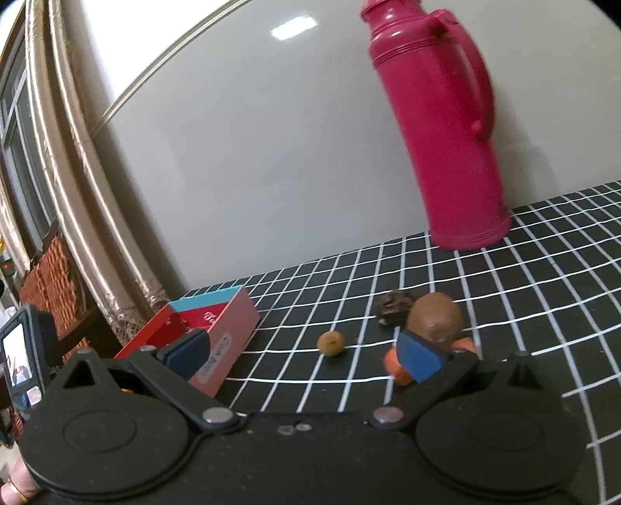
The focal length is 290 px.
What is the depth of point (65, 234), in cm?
59.3
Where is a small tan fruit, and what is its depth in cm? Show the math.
Pixel: (330, 342)
Edge pixels: (316, 344), (345, 344)
Size in pixels = 345 − 316 = 29 px
True size ≈ 2.9 cm
Distance from the camera = focal length × true size ÷ size in pixels = 290 × 2.9 ÷ 29 = 29.0 cm
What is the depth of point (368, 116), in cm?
42.7
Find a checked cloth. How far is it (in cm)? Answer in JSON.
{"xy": [543, 310], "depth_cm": 19.7}
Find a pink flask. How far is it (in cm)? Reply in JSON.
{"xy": [438, 128], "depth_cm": 29.8}
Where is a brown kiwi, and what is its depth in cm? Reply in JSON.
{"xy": [436, 320], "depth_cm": 20.9}
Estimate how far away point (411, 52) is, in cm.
26.1
